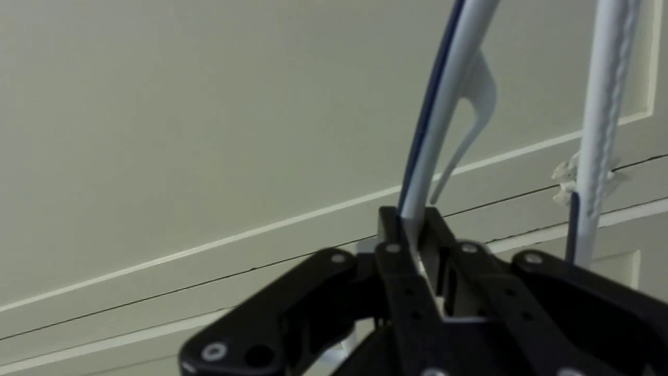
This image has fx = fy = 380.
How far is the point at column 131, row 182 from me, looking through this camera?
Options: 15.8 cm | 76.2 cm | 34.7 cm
34.7 cm
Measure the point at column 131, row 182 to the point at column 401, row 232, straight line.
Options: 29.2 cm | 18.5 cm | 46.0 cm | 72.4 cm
29.2 cm
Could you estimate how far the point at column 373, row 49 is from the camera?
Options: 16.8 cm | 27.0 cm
27.0 cm
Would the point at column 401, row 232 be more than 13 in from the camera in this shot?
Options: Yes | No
No
